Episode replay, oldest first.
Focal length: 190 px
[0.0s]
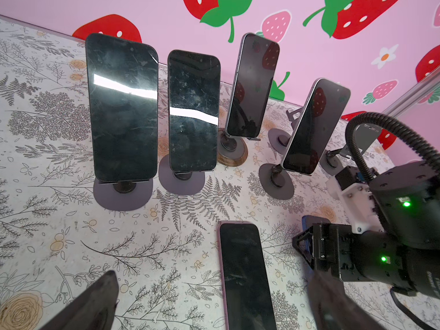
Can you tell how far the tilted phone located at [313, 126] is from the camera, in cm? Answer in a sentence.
In this image, the depth of the tilted phone located at [313, 126] is roughly 33.6 centimeters.
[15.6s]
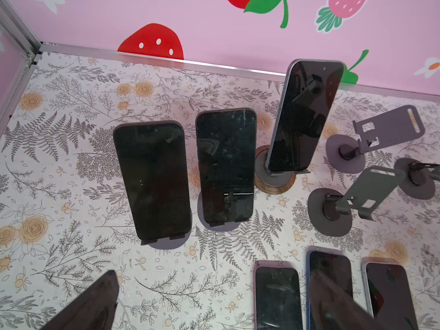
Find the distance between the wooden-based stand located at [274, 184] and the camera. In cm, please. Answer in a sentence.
Along the camera's viewing axis, the wooden-based stand located at [274, 184] is 36.1 centimeters out.
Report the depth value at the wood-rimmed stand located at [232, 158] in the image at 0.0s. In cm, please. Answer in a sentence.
Looking through the camera, the wood-rimmed stand located at [232, 158] in the image at 0.0s is about 39.4 centimeters away.
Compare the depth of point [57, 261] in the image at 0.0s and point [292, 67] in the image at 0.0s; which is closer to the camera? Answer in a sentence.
Of point [57, 261] in the image at 0.0s and point [292, 67] in the image at 0.0s, the shallower in depth is point [57, 261] in the image at 0.0s.
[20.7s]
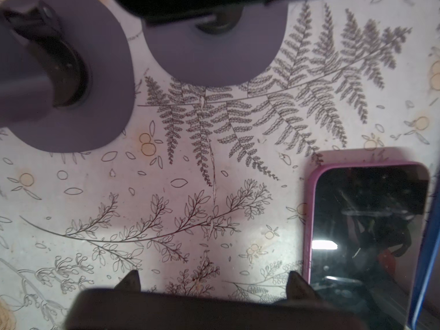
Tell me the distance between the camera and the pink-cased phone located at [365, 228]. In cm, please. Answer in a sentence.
The photo places the pink-cased phone located at [365, 228] at a depth of 12.3 centimeters.
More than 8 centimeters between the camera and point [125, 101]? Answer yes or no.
Yes
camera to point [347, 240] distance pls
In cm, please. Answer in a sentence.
In this image, the depth of point [347, 240] is roughly 12.4 centimeters.
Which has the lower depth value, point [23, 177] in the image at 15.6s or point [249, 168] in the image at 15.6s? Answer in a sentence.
Of point [23, 177] in the image at 15.6s and point [249, 168] in the image at 15.6s, the lower depth value goes to point [249, 168] in the image at 15.6s.
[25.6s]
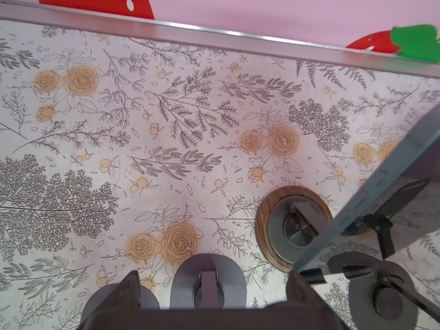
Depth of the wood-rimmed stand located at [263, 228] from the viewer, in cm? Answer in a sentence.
The wood-rimmed stand located at [263, 228] lies at roughly 22.0 centimeters from the camera.
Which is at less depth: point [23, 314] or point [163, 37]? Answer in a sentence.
Measured from the camera, the closer of point [23, 314] and point [163, 37] is point [23, 314].
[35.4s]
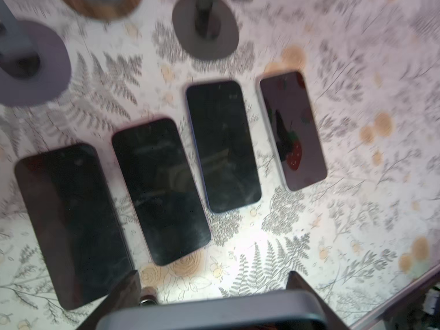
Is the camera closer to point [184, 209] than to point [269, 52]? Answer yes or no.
Yes
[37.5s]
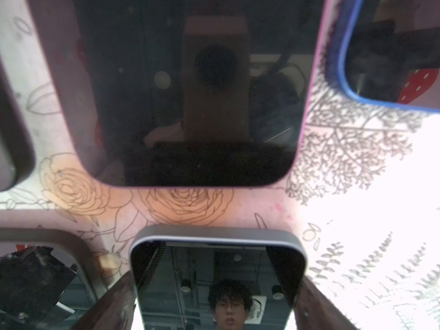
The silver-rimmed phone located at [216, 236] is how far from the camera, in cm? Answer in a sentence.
Relative to the camera, the silver-rimmed phone located at [216, 236] sits at a depth of 7.7 centimeters.
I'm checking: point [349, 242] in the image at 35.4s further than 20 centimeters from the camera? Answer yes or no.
Yes
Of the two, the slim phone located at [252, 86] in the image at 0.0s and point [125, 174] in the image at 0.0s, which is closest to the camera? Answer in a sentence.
Comparing how far the slim phone located at [252, 86] in the image at 0.0s and point [125, 174] in the image at 0.0s are from the camera, the nearer is point [125, 174] in the image at 0.0s.
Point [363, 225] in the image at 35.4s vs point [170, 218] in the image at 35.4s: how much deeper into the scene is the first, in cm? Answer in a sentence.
The extra depth of point [363, 225] in the image at 35.4s over point [170, 218] in the image at 35.4s is 8.5 centimeters.
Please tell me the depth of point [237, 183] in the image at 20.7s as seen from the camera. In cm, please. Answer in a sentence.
The distance from the camera to point [237, 183] in the image at 20.7s comes out to 12.5 centimeters.
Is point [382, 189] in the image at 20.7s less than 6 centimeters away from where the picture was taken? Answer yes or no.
No
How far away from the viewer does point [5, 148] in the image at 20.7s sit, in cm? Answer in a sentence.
Seen from the camera, point [5, 148] in the image at 20.7s lies at a depth of 11.4 centimeters.
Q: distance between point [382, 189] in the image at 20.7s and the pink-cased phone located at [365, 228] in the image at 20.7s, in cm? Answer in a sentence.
The distance of point [382, 189] in the image at 20.7s from the pink-cased phone located at [365, 228] in the image at 20.7s is about 2.4 centimeters.
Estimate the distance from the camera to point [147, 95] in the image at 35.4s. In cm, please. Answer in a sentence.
Point [147, 95] in the image at 35.4s has a depth from the camera of 22.3 centimeters.
